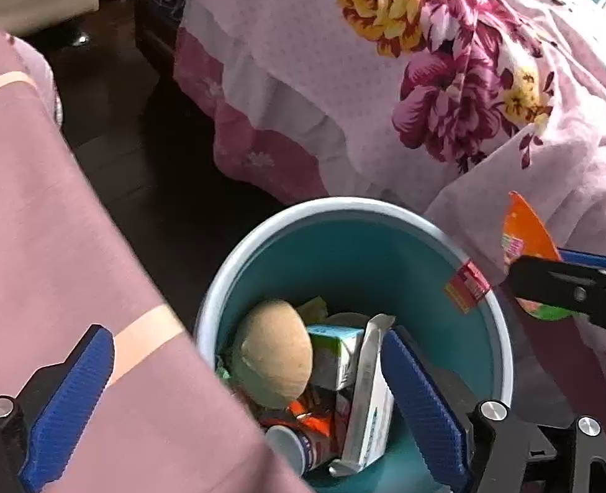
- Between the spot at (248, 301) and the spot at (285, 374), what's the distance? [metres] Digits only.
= 0.07
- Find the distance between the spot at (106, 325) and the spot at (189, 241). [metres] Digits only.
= 0.61
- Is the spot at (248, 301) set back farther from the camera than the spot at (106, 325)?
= Yes.
